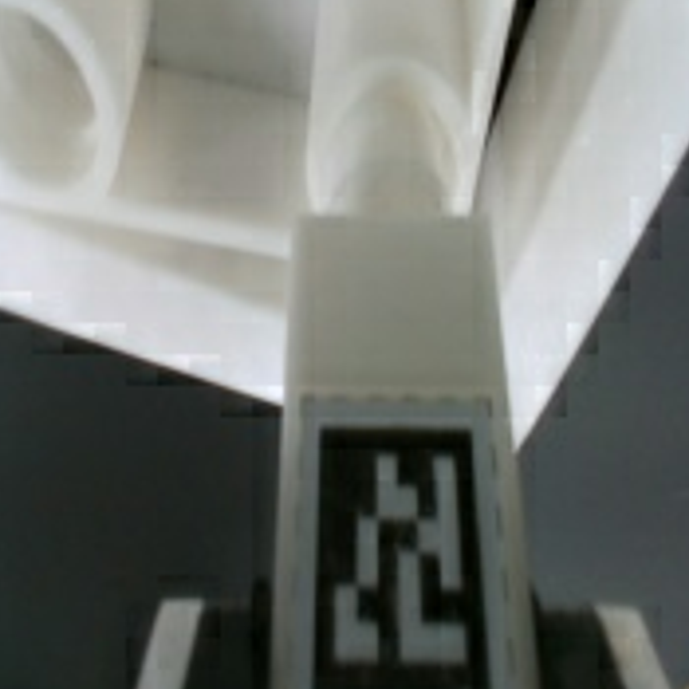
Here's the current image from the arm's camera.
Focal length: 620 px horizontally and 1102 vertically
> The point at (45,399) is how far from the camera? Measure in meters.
0.212 meters.
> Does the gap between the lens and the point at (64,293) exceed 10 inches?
no
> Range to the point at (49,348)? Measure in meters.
0.199 meters, roughly.
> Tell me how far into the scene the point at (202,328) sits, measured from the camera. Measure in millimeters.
Estimated at 145 millimeters.
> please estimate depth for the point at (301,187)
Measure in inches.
That's 5.3 inches.
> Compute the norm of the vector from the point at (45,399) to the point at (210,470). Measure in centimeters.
Roughly 5.6 centimeters.
